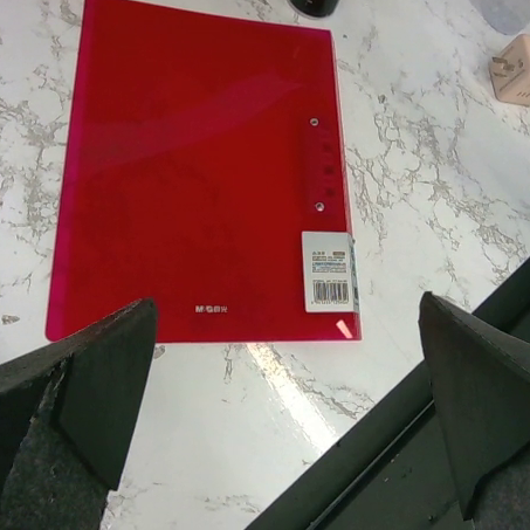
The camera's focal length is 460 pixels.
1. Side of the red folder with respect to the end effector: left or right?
left
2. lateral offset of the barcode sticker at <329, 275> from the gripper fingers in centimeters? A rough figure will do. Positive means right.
3
